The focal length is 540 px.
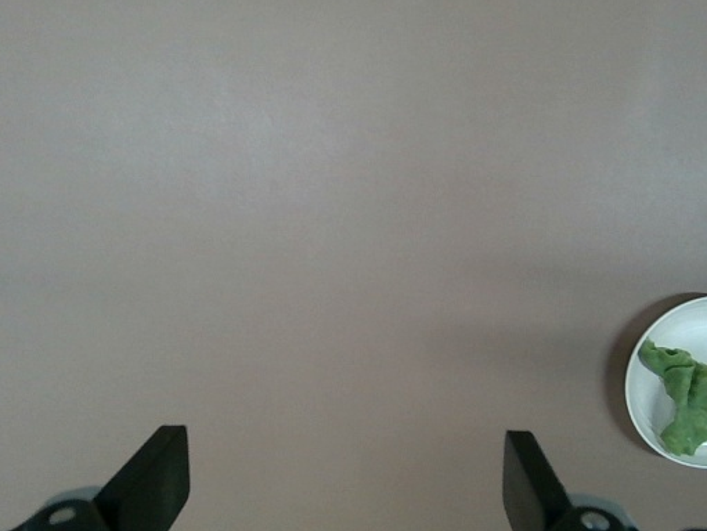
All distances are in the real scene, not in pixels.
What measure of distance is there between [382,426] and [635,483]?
30.6 cm

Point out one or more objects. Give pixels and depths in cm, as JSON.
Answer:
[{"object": "lettuce", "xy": [692, 397], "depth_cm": 56.8}]

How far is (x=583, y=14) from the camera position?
55.3 centimetres

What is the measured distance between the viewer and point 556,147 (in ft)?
1.88

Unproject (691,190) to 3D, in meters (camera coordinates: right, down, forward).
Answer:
(0.372, -0.083, 0.568)

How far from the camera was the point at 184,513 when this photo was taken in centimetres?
66.6

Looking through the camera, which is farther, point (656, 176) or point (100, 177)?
point (100, 177)

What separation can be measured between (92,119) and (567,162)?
0.53m

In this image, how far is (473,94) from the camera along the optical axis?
0.57 m

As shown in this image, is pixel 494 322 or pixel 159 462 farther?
pixel 494 322

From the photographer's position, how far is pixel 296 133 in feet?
1.95

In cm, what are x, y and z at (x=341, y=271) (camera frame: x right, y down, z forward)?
(-1.3, 0.7, 61.1)

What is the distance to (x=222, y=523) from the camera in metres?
0.66

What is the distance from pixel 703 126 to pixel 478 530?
53.0 centimetres

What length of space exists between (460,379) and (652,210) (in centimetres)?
28.6

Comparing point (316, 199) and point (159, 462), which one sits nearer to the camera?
point (159, 462)

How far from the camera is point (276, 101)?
1.940 feet

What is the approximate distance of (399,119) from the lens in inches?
22.96
